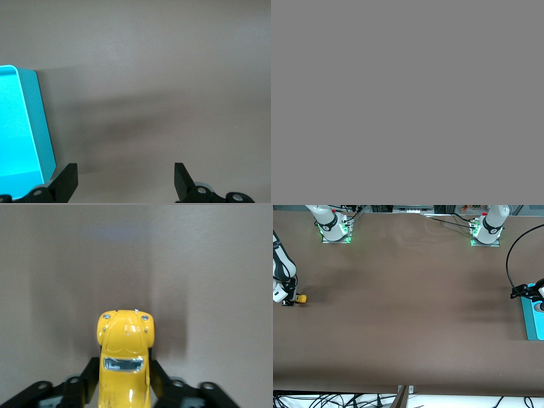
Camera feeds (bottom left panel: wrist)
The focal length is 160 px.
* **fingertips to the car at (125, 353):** 0.048 m
